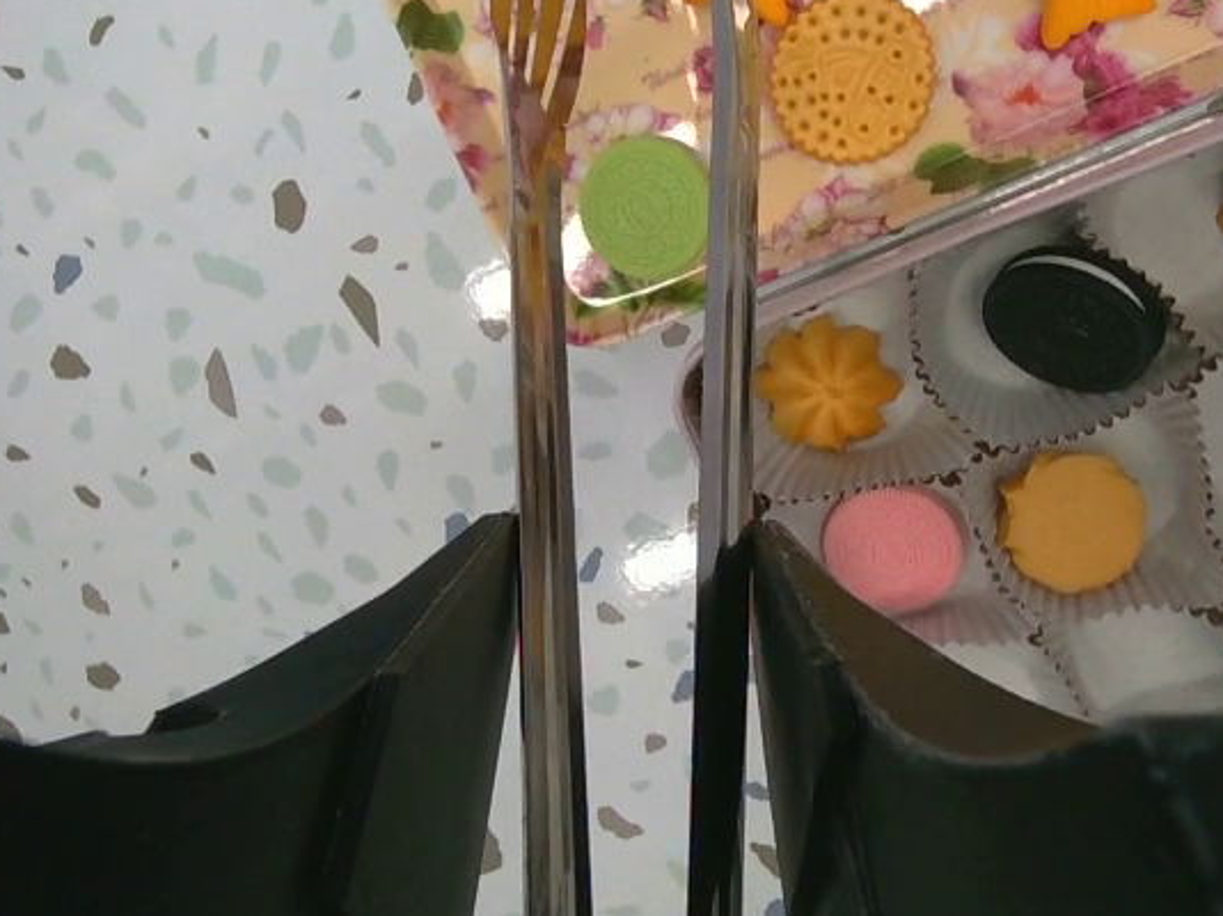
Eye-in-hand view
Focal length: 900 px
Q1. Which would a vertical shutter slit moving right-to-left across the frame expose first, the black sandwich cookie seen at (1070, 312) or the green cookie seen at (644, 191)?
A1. the black sandwich cookie

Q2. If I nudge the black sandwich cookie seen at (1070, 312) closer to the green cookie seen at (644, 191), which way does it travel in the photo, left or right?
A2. left

